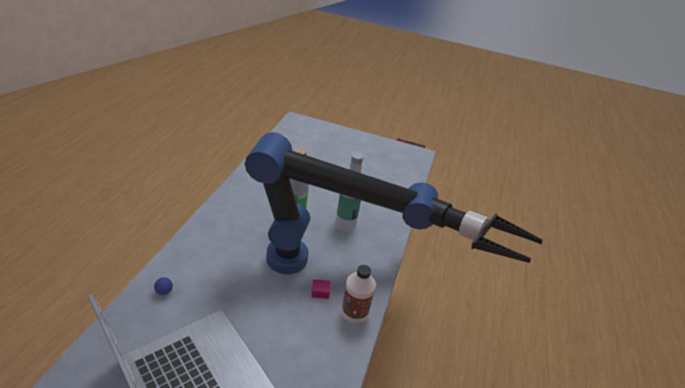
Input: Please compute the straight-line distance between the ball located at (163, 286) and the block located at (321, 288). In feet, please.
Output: 1.1
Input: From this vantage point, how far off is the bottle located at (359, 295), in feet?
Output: 3.4
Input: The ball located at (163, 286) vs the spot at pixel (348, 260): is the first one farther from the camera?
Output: No.
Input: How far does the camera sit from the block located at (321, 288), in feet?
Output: 3.7
